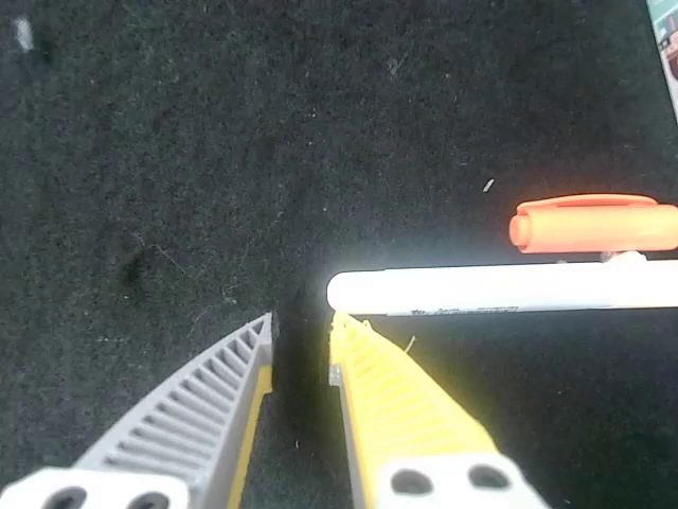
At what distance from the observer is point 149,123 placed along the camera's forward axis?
0.583 feet

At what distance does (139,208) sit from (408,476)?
0.137m

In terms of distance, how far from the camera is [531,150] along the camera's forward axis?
0.169 meters

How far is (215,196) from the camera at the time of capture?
171 mm

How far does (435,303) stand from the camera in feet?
0.486

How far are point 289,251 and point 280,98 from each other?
0.058 metres

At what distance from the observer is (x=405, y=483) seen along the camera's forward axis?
7.5cm

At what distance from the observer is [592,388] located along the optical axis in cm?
14.9

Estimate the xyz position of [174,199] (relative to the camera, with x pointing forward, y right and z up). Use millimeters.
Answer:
(172, -59, 20)

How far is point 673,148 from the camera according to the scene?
162 mm

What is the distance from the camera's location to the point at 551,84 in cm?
17.2

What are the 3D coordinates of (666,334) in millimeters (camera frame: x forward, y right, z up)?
(150, 103, -25)

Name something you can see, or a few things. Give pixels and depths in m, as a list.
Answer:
- white pen (498, 288): 0.144 m
- orange pen cap (593, 225): 0.129 m

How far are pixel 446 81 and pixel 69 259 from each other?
0.150 m

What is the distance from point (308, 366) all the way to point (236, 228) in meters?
0.054
